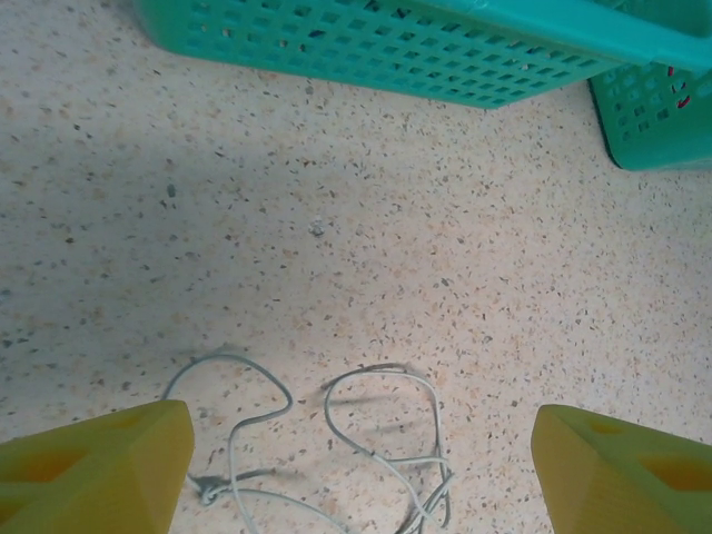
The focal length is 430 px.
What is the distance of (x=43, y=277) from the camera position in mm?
153

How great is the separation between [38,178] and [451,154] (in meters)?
0.19

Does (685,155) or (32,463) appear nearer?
(32,463)

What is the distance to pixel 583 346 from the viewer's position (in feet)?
0.84

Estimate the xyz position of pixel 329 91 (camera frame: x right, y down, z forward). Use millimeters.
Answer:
(-13, -88, 218)

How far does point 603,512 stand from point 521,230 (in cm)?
20.2

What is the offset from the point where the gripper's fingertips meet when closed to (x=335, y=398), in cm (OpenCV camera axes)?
(-1.0, 2.3, 9.4)

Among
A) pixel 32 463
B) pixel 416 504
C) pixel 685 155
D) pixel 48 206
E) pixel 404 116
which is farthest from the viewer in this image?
pixel 685 155

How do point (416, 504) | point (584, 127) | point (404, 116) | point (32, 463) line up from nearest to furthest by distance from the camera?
1. point (32, 463)
2. point (416, 504)
3. point (404, 116)
4. point (584, 127)

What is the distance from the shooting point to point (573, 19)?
0.14 meters

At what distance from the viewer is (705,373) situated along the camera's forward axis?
0.981 ft

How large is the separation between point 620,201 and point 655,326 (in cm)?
8.8

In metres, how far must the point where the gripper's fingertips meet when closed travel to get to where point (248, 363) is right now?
0.08

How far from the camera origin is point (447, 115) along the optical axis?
0.814 ft

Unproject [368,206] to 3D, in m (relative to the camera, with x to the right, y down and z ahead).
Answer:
(0.006, -0.030, 0.214)

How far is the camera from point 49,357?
0.15 metres

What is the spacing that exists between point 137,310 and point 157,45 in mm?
114

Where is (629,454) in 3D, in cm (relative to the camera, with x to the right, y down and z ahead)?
(4.4, 3.0, 6.8)

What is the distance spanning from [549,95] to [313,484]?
276 mm

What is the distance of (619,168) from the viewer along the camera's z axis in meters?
0.30

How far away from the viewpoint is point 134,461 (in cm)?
7.3

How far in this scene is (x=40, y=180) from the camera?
0.16m

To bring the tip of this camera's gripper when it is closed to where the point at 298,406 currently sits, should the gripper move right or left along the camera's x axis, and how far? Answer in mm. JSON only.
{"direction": "left", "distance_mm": 25}

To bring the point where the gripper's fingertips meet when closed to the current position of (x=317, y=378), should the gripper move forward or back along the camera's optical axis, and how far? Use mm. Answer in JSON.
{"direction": "forward", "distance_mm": 93}

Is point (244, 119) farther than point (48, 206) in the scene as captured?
Yes

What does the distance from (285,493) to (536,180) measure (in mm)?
222
